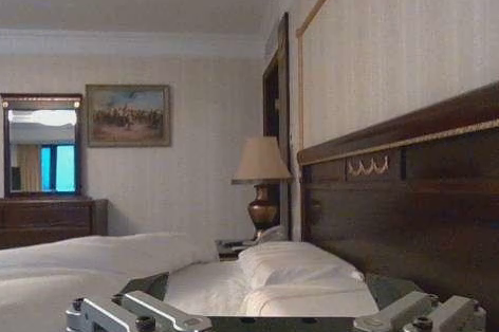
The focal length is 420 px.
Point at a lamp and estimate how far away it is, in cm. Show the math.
Pixel: (261, 167)
Edges: (246, 141), (276, 217)
Size in the image = √((276 - 246)² + (217 - 141)²) = 82 px
Physical size ≈ 56.5 cm
Distance = focal length · physical size / size in the image = 420 · 56.5 / 82 = 289.4 cm
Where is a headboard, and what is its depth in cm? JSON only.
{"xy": [440, 198], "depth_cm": 105.8}
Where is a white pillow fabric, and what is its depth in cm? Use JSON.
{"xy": [276, 262], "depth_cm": 165.6}
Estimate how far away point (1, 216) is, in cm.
340.3
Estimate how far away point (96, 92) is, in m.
3.954
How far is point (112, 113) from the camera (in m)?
3.971
